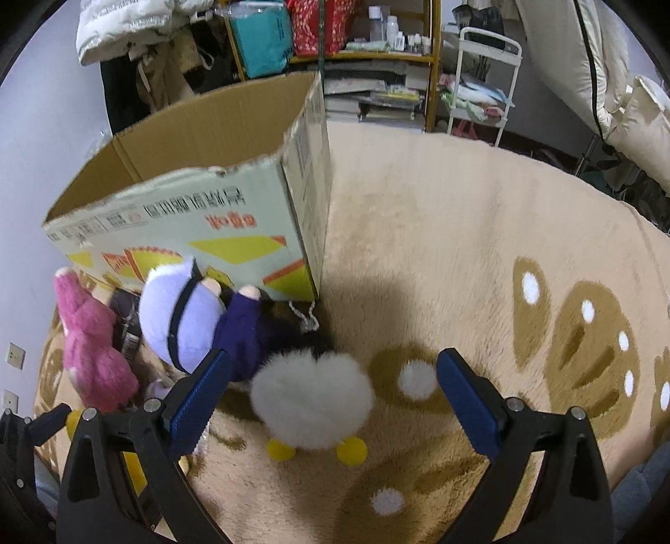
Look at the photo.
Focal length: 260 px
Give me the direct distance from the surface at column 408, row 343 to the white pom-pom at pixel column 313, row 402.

8.0 centimeters.

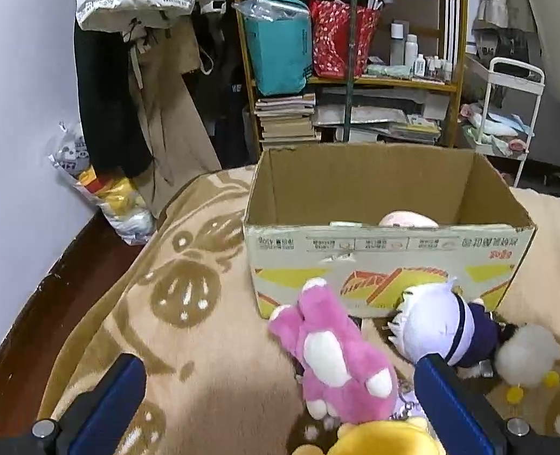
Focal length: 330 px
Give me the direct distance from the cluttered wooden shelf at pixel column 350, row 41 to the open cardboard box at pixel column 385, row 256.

80.3 centimeters.

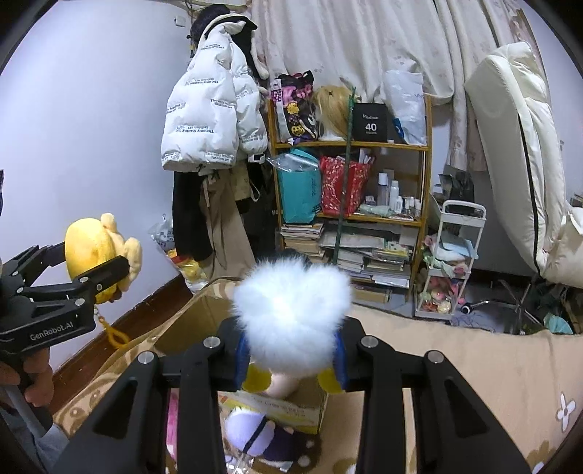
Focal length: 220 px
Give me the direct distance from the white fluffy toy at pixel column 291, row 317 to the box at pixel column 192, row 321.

32.6 centimeters.

